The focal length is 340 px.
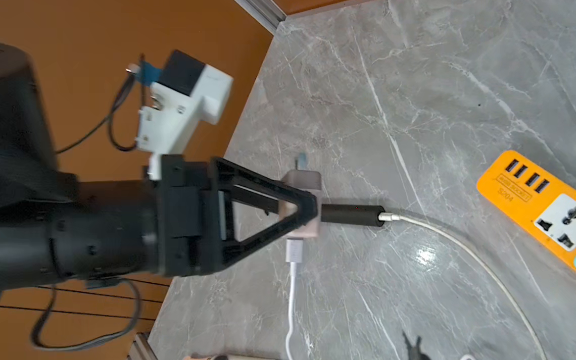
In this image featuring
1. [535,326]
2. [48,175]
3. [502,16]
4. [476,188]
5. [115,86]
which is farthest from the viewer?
[115,86]

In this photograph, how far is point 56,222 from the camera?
0.196 m

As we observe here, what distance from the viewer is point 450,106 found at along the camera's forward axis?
39.9 cm

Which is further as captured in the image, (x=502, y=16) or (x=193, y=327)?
(x=193, y=327)

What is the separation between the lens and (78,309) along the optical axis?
69.1 cm

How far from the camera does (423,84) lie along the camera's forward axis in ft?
1.440

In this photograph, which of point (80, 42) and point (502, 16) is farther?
point (80, 42)

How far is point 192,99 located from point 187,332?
51.1cm

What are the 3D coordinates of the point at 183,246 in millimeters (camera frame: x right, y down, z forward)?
(-56, 34, 194)

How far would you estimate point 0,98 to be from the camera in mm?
159

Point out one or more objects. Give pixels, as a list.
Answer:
- plug (303,182)
- white USB cable (293,303)

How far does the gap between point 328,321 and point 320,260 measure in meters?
0.075

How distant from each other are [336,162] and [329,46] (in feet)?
0.758

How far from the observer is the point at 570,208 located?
0.841 ft

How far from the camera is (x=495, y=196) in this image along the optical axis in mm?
301

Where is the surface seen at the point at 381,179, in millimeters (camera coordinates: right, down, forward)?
(125, -1, 438)

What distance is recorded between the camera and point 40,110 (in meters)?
0.180

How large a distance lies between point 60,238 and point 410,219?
0.321 metres
